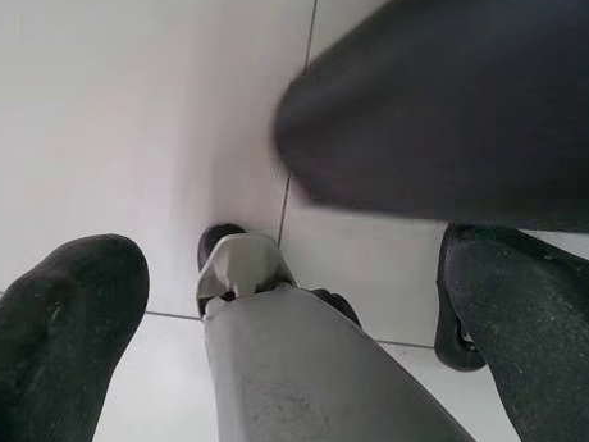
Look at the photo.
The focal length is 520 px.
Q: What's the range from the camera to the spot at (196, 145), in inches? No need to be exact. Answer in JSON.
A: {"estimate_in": 24}
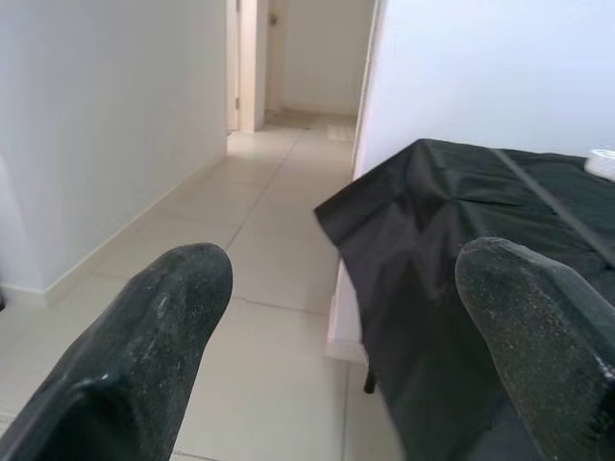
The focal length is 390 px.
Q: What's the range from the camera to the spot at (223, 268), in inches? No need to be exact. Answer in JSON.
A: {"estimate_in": 4}
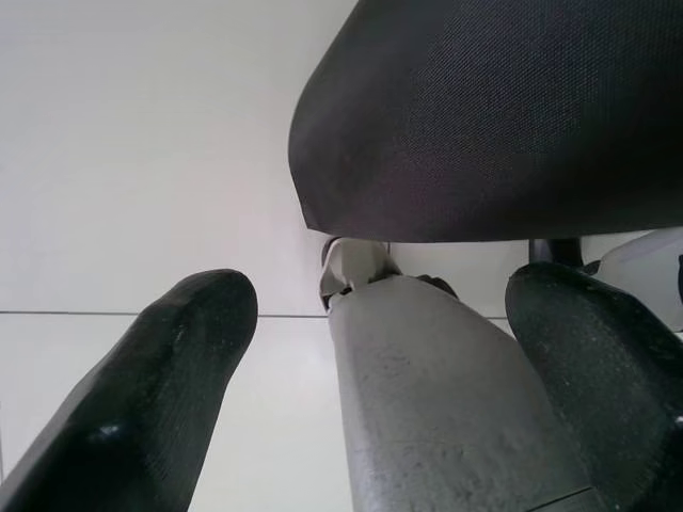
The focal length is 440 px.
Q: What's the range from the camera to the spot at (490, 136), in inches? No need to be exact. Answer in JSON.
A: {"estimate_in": 4}
